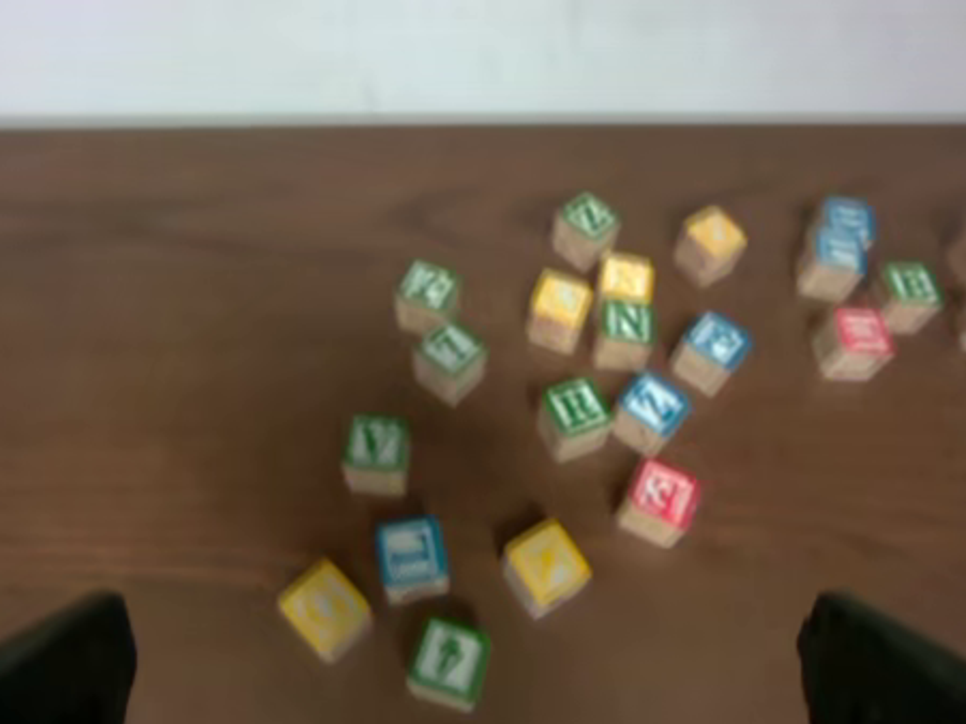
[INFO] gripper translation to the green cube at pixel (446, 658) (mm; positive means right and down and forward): -6, +175, +156
